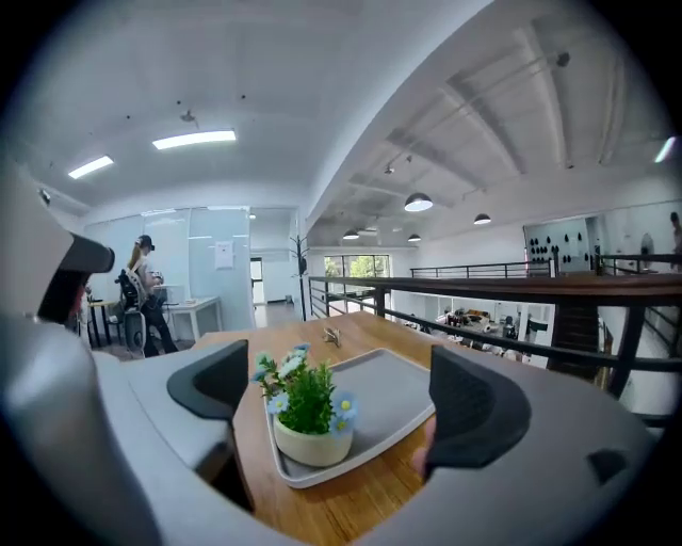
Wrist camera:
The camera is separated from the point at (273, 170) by 9.4 feet.
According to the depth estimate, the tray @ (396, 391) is 1.0 feet from the camera.
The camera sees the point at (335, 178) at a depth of 5.8 feet.
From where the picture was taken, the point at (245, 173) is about 8.7 feet away.
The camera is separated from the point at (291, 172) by 9.8 feet.
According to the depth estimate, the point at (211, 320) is 7.8 feet from the camera.
